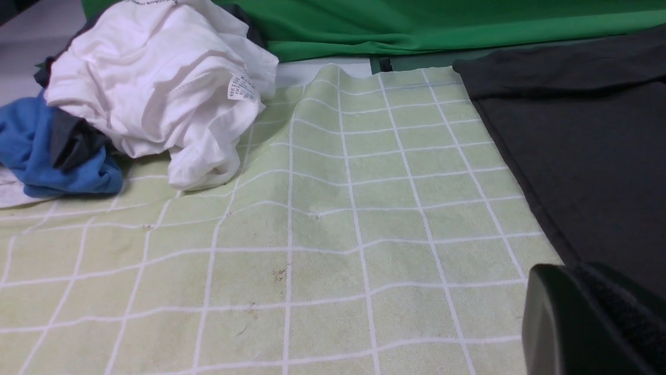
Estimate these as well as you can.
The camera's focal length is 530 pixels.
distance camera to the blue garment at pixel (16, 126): 16.9 in
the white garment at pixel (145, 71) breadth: 6.6 in
